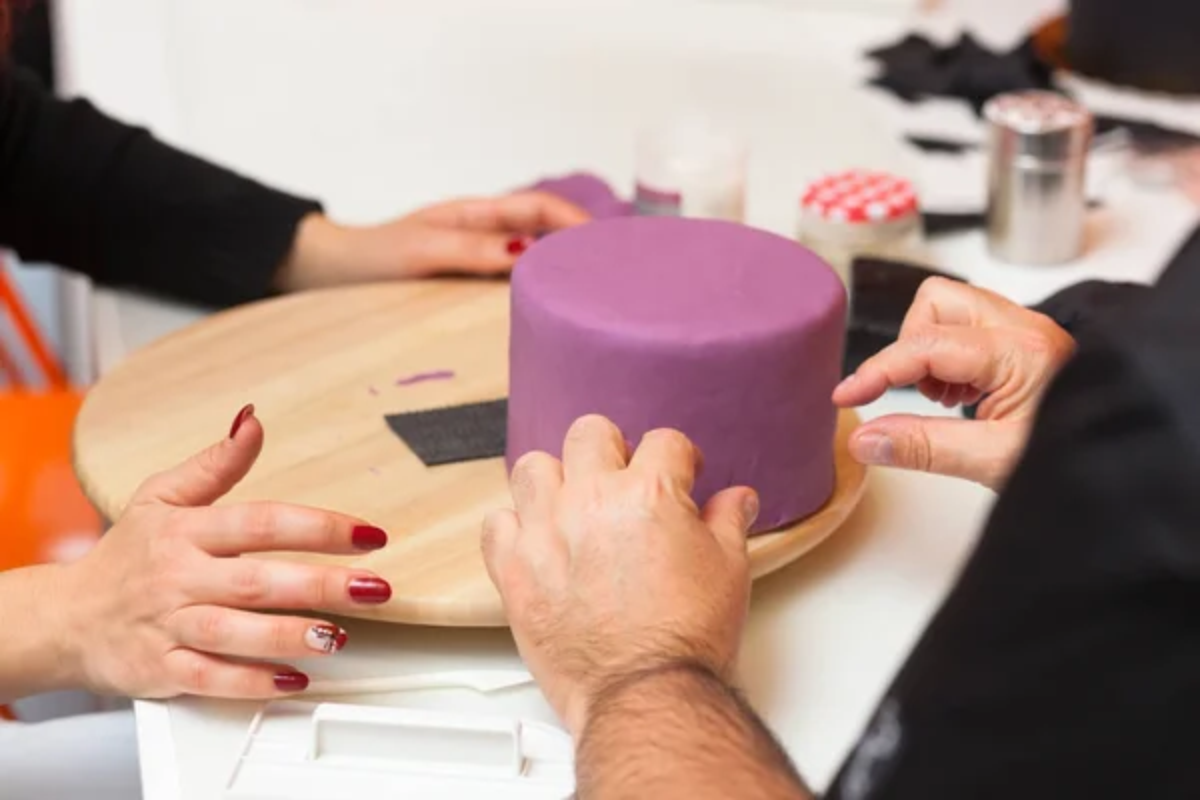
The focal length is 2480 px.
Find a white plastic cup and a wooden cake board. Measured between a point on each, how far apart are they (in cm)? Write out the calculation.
White plastic cup: pixel (691, 173), depth ≈ 141.9 cm
Wooden cake board: pixel (351, 437), depth ≈ 124.1 cm
Gap across the image ≈ 23.1 cm
Depth gap = 141.9 - 124.1 = 17.8 cm
Distance = sqrt(gap across the image^2 + depth gap^2) = sqrt(23.1^2 + 17.8^2) = 29.2 cm
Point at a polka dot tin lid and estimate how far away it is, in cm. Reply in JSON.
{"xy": [861, 197], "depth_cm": 144.4}
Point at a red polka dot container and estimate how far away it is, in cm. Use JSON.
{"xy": [861, 219], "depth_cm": 143.5}
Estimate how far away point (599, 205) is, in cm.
148.9
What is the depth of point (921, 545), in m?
1.234
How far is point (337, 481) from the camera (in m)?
1.208
